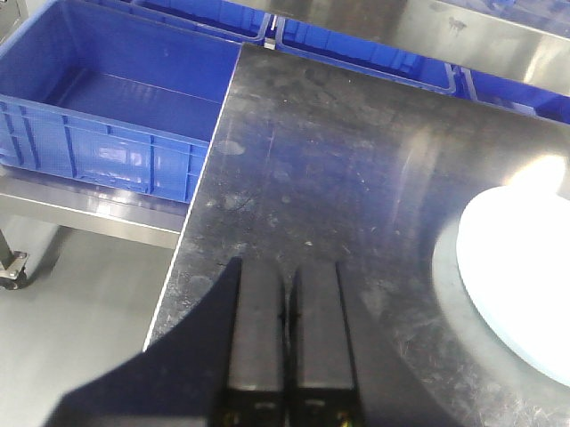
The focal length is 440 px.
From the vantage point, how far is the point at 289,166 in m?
0.39

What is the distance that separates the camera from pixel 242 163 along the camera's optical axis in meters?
0.38

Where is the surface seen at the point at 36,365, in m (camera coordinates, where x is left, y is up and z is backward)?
(0.519, -0.374, -0.968)

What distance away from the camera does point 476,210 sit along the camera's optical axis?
376mm

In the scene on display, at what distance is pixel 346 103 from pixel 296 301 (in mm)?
393

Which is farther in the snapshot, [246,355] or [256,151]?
[256,151]

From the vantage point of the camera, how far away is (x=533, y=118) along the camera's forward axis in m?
0.52

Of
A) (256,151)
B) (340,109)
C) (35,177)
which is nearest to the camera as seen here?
(256,151)

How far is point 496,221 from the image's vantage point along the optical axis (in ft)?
1.26

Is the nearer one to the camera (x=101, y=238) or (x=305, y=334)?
(x=305, y=334)

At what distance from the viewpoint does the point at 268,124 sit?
1.374ft

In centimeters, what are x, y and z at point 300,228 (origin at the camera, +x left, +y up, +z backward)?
(-2.0, -2.7, -34.8)

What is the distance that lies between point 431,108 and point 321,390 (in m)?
0.47

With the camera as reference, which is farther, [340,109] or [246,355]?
[340,109]

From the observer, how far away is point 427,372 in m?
0.29

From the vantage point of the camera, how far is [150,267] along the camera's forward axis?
1189mm

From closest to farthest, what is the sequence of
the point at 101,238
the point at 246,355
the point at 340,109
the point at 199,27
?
the point at 246,355 → the point at 340,109 → the point at 199,27 → the point at 101,238

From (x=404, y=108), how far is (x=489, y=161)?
3.99 inches

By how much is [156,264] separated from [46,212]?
0.46 meters

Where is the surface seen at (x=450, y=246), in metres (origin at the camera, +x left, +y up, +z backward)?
(-0.145, -0.044, -0.370)

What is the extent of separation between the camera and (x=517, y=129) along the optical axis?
50.2 cm

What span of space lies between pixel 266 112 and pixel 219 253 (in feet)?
0.55

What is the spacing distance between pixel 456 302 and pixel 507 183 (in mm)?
164
